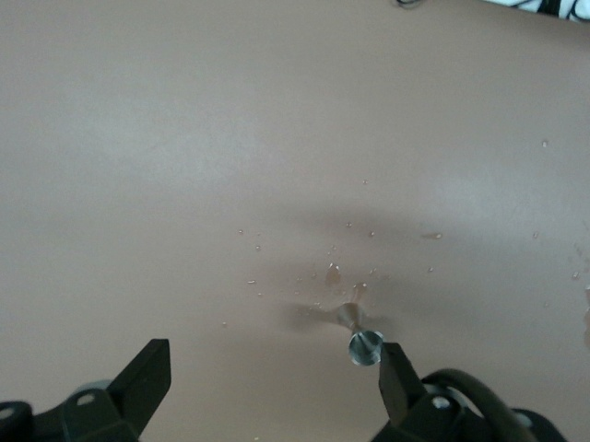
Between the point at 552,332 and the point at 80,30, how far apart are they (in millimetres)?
858

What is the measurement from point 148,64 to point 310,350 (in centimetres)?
49.3

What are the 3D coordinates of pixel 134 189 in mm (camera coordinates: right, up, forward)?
(-243, 53, 529)

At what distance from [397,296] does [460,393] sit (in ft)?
1.406

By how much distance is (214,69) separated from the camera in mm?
514

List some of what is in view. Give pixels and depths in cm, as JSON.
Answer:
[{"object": "jigger", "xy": [364, 345], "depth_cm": 46.6}]

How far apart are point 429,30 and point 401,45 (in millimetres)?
46

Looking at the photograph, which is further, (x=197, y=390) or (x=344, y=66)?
(x=197, y=390)

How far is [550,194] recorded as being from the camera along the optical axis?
0.554 m

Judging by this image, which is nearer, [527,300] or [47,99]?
[47,99]

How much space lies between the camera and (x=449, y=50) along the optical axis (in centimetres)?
52.3

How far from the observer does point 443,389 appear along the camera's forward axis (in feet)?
0.520

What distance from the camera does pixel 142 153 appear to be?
1.716 ft

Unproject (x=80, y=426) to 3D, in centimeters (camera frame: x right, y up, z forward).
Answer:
(-5.6, -5.2, 9.1)

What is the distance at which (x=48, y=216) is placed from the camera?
0.529m

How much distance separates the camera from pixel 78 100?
511 mm

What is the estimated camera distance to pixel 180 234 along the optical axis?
539 mm
